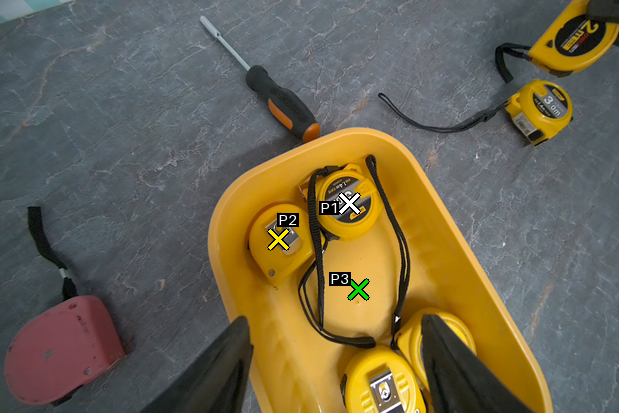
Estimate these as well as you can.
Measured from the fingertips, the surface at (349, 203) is 114 millimetres away.
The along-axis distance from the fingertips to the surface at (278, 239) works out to 95 millimetres.
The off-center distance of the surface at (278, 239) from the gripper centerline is 46 millimetres left.
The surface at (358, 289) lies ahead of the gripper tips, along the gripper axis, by 91 millimetres.
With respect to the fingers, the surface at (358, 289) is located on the right.
